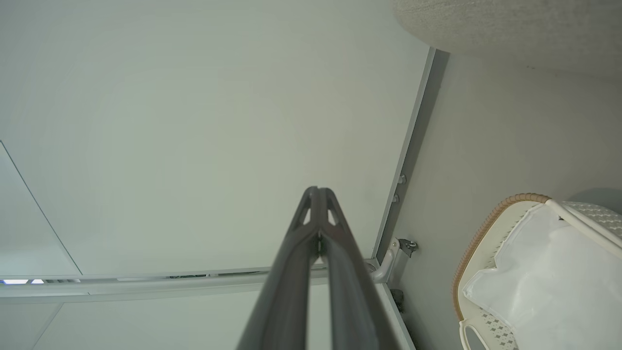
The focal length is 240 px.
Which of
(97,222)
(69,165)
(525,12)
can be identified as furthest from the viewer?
(97,222)

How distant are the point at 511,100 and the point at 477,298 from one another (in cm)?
40.0

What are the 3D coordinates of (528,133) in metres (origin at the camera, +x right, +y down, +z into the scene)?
(0.420, -0.078, 0.446)

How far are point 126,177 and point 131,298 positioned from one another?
0.448 metres

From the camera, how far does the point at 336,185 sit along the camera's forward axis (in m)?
0.805

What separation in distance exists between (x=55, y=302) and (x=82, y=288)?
88 mm

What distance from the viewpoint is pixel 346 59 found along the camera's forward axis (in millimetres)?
613

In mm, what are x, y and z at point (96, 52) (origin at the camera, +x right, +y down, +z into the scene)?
(-487, -278, 522)

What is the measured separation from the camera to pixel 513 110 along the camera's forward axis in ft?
1.562

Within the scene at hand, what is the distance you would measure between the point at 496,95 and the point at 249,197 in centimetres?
71.1

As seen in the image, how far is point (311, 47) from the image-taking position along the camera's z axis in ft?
1.939

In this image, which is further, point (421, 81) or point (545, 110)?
point (421, 81)

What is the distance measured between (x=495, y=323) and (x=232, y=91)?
2.463 feet

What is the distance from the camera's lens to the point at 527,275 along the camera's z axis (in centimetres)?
39.2

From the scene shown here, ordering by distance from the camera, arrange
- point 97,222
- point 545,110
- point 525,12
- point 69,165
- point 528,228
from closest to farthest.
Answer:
1. point 525,12
2. point 528,228
3. point 545,110
4. point 69,165
5. point 97,222

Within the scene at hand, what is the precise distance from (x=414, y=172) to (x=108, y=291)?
3.809ft

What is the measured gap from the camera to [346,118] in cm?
69.4

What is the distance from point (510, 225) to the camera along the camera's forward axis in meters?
0.374

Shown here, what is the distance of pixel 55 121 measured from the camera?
57.6 cm

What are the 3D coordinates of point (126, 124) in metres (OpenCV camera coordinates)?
(-0.477, -0.130, 0.609)

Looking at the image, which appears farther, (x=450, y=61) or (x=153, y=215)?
(x=153, y=215)

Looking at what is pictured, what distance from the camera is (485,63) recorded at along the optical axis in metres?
0.539

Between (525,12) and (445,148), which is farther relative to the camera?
(445,148)
